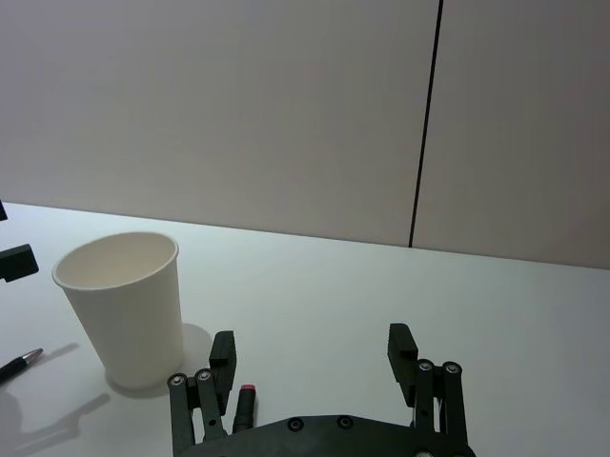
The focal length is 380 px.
Along the camera's viewing axis, point 523,393 is 31.5 centimeters out.
The distance from the camera to point 315,172 is 50.4 centimeters.
From the lens, point 390,180 is about 48.3 centimeters away.
Measured from the camera, point 143,116 is 53.0 centimeters away.
Relative to the camera, point 50,141 sits at a depth of 59.0 centimeters.
Seen from the camera, point 387,75 lies at a depth of 42.7 centimeters.
From the viewpoint of this photo, point 266,255 is 50.4 centimeters away.
